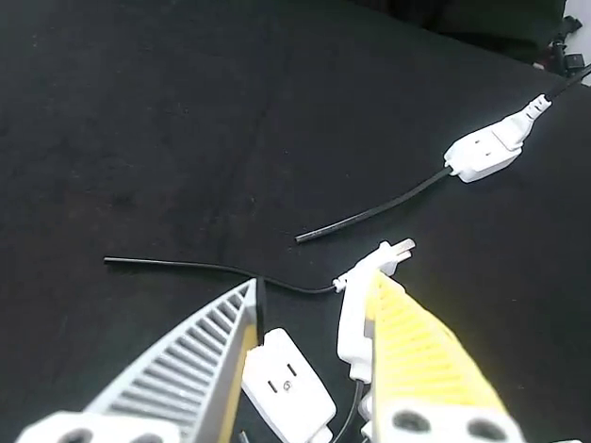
1. How far does the spot at pixel (161, 407) lie from the point of view of this shot? Don't use digits.
eight centimetres
2. Q: distance between the spot at pixel (205, 176) and the spot at pixel (120, 74)? Don't use digits.
ten centimetres
3. Please compute the straight-line distance between the spot at pixel (223, 336) and the spot at pixel (161, 407). Don't use digits.
two centimetres
4. Going by depth from the camera, is the spot at pixel (223, 336) the nearer one relative to the spot at pixel (205, 176)? (yes/no)
yes
5. Distance, the spot at pixel (273, 143) to the spot at pixel (511, 65)? Don't use digits.
twenty-five centimetres
6. Next: the spot at pixel (511, 65) or the spot at pixel (120, 74), which is closer to the camera?
the spot at pixel (120, 74)
7. How far back from the lens is the spot at pixel (273, 143)? Don't use digits.
twenty-nine centimetres
8. Could you estimate how far the spot at pixel (189, 222) is from the camera? Don't use digits.
twenty-five centimetres
